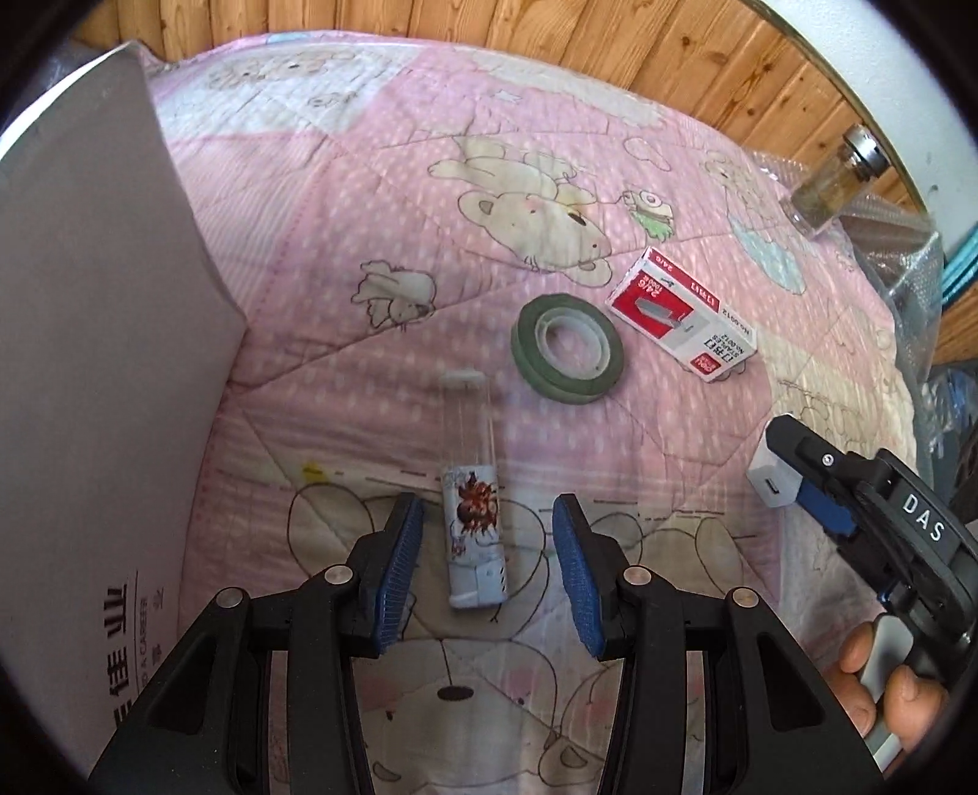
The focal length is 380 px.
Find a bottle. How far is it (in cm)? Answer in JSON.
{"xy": [470, 484], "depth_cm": 12.1}
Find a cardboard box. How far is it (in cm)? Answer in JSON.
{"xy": [657, 296], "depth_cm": 14.8}
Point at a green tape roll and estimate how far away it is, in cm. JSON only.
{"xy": [558, 382], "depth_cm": 14.2}
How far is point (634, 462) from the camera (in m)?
0.14
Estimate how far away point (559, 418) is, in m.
0.14
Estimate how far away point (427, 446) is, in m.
0.13
